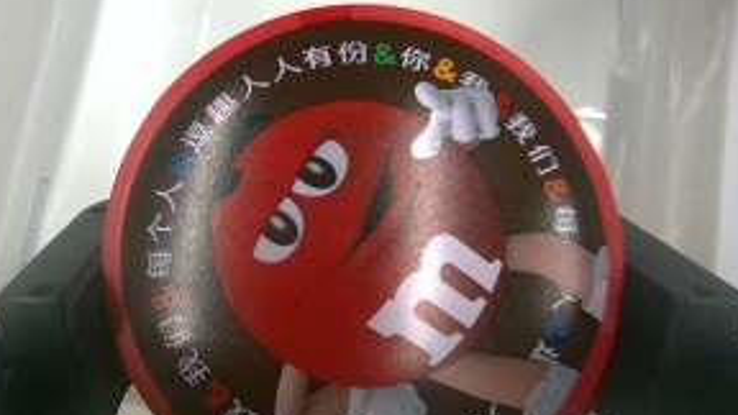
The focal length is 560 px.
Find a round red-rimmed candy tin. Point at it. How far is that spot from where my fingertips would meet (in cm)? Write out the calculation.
Where the fingertips would meet: at (354, 256), depth: about 11.2 cm
Round red-rimmed candy tin: at (362, 229), depth: about 7.9 cm
Forward = object depth - fingertip depth = 7.9 - 11.2 = -3.3 cm
Right of the fingertips: about -0.2 cm
Down from the fingertips: about -0.4 cm
Straight-line distance = sqrt(forward^2 + right^2 + down^2) = sqrt((-3.3)^2 + (-0.2)^2 + (-0.4)^2) = 3.3 cm
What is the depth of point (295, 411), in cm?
7.9
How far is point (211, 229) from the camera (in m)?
0.08
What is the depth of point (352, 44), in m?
0.08
